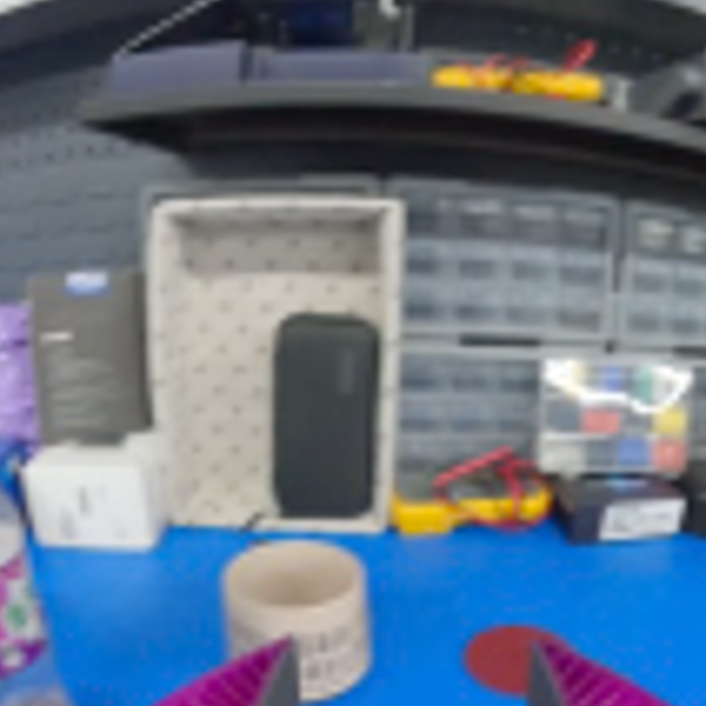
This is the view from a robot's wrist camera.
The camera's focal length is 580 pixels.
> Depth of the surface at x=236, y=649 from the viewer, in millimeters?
Maybe 350 mm.
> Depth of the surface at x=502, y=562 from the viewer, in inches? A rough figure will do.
About 21 in.
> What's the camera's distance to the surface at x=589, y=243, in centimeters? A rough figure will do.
65 cm or so.
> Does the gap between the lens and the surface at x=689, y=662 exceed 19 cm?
Yes.
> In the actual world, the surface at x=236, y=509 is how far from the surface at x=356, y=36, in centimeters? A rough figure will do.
Close to 59 cm.
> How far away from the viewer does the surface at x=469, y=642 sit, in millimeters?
Roughly 417 mm from the viewpoint.
